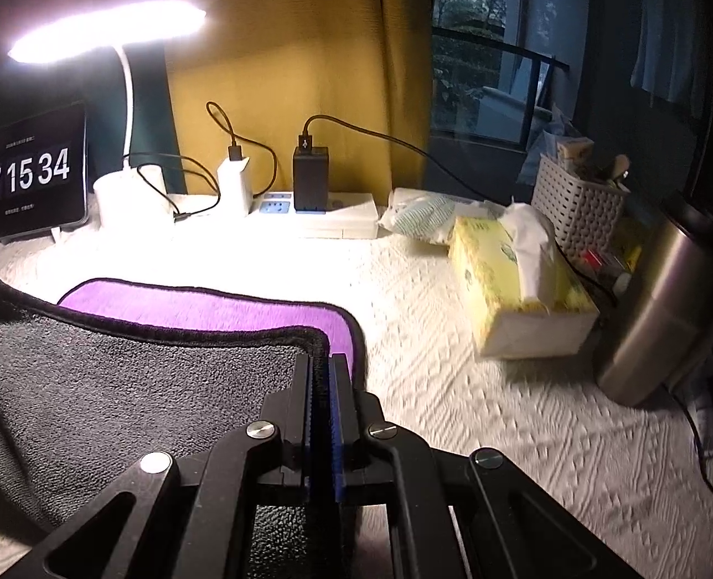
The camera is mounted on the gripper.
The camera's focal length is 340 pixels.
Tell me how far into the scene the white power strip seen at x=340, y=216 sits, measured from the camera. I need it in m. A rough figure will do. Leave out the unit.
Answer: 0.37
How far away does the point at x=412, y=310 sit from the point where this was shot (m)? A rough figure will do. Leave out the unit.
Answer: 0.30
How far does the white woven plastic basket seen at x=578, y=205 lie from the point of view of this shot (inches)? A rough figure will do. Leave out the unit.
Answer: 12
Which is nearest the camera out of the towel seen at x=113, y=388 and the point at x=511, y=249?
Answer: towel seen at x=113, y=388
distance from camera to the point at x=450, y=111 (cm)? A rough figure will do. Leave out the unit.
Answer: 230
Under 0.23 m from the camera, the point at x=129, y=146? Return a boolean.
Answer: false
